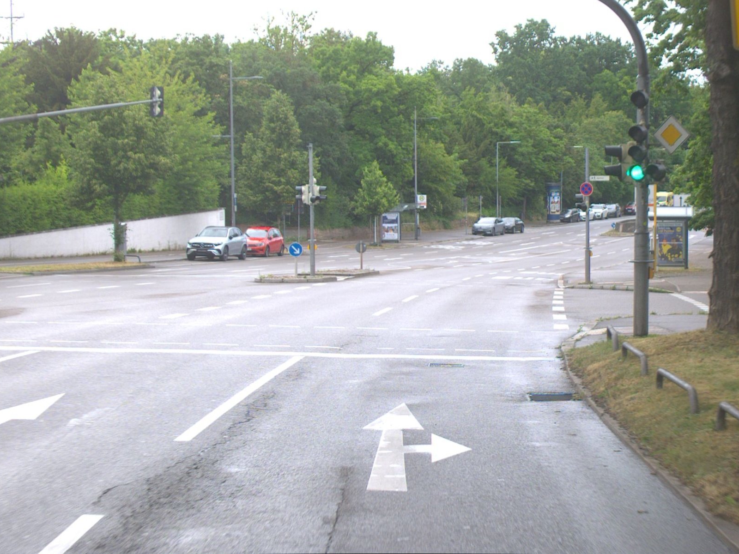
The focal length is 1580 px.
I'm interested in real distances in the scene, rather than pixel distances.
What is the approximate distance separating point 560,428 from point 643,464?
2.20 m

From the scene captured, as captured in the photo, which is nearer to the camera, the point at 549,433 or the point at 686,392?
the point at 549,433

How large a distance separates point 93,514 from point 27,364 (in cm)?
939

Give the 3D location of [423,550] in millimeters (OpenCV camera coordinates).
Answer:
(272, 1362, 7915)

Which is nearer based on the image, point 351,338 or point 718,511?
point 718,511

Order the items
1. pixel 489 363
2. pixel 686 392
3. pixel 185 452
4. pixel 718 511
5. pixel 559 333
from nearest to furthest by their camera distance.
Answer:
1. pixel 718 511
2. pixel 185 452
3. pixel 686 392
4. pixel 489 363
5. pixel 559 333

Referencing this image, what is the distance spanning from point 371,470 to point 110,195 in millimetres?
56237

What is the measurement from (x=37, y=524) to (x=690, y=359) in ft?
30.8

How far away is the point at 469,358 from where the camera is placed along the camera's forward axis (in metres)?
20.2

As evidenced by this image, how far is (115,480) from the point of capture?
996 cm

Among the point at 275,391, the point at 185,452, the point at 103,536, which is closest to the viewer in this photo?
the point at 103,536

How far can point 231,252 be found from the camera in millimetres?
75748

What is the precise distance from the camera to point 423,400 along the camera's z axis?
15.1 metres

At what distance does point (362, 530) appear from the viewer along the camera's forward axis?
8.49m

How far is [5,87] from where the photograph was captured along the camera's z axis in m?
66.7

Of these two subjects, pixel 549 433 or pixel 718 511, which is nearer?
pixel 718 511

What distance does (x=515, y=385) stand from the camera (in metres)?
16.9

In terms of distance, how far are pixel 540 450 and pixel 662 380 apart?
3.28 meters

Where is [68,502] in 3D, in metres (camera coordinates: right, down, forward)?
(-1.71, 1.28, 9.01)

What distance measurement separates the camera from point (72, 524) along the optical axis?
27.6 ft

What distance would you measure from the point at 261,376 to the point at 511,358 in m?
4.45

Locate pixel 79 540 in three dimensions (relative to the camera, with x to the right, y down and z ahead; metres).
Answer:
(-1.46, 1.32, 7.96)

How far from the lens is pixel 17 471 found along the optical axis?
1030cm
